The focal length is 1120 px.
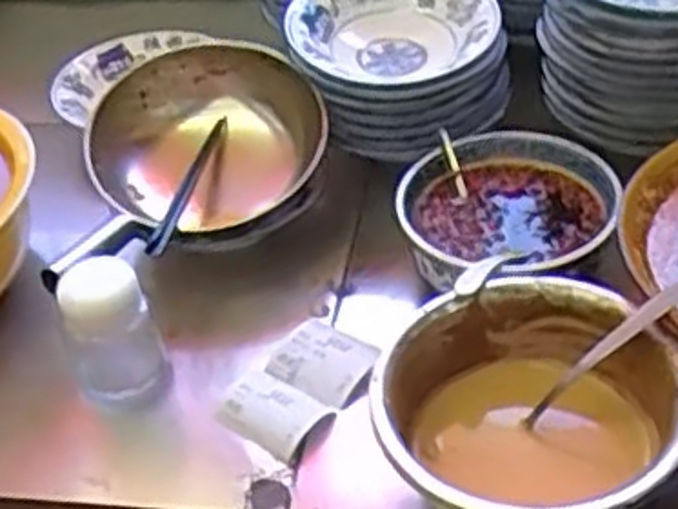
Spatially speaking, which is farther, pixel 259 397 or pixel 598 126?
pixel 598 126

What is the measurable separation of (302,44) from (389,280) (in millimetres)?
239

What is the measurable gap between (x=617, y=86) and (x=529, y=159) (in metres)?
0.106

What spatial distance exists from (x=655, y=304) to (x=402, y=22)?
0.445m

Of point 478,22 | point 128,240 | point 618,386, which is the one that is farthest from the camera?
point 478,22

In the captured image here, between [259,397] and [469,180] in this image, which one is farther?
[469,180]

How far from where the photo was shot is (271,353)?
35.89 inches

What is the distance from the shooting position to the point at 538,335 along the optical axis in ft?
2.741

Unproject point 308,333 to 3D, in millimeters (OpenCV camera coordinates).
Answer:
(-25, 64, 914)

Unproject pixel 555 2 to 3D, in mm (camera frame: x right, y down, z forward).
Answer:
(189, -220, 983)

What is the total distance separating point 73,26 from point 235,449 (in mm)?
752

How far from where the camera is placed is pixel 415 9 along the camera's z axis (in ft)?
3.558

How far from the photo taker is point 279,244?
101.7 centimetres

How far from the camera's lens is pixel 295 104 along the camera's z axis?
1.065m

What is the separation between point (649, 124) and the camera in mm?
1023

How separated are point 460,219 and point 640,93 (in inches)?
8.05

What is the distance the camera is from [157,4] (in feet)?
4.541

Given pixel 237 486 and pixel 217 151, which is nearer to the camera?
pixel 237 486

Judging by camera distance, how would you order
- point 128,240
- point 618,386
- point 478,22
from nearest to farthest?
point 618,386 < point 128,240 < point 478,22

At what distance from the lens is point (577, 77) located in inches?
40.07

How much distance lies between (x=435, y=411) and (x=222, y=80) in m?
0.403

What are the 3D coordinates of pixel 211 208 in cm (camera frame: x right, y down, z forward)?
(-11.7, -4.3, 103.1)

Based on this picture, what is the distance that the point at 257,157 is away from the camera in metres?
1.025
